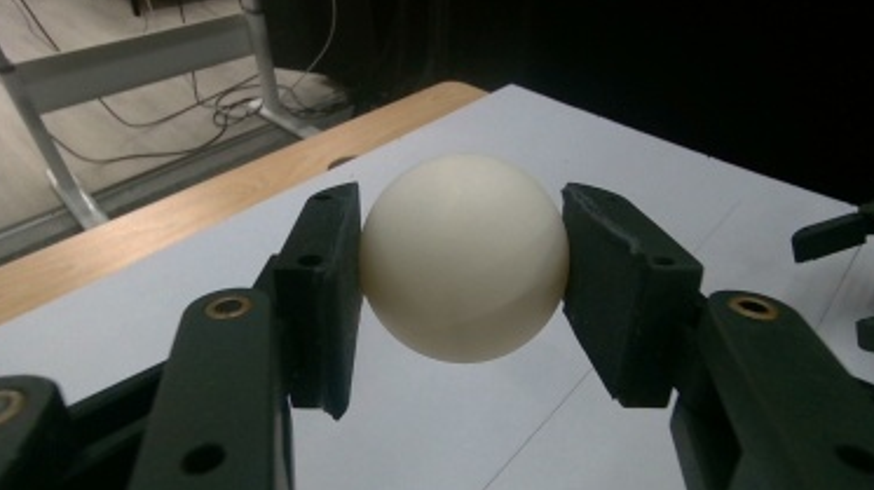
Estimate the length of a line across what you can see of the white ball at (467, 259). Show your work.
Real span ≈ 4.3 cm
Edges: (362, 259), (568, 259)
Span in the image = 568 - 362 = 206 px
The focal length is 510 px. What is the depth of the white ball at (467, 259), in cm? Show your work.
Distance from the camera = focal length · real span / span in the image = 510 · 4.3 / 206 = 10.6 cm
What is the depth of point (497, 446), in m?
0.274
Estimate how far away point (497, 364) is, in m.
0.315
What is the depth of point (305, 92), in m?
2.280
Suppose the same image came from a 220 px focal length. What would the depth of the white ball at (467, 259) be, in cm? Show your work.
Distance from the camera = focal length · real span / span in the image = 220 · 4.3 / 206 = 4.6 cm
